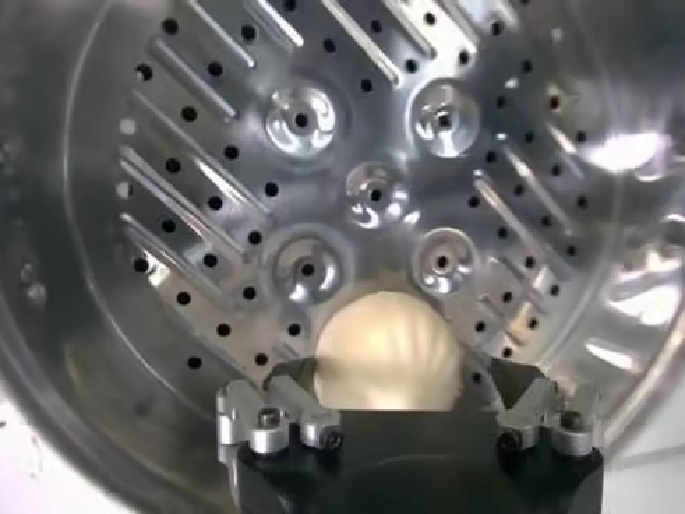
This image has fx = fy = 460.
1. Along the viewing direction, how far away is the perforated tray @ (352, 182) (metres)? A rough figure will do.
roughly 0.22 metres
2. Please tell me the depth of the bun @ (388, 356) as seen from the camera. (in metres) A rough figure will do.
roughly 0.21 metres
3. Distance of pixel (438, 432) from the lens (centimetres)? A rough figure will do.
roughly 15 centimetres
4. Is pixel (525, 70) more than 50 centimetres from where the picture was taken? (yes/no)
no
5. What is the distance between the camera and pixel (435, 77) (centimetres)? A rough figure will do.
roughly 22 centimetres
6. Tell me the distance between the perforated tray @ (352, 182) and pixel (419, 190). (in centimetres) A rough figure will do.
roughly 3 centimetres
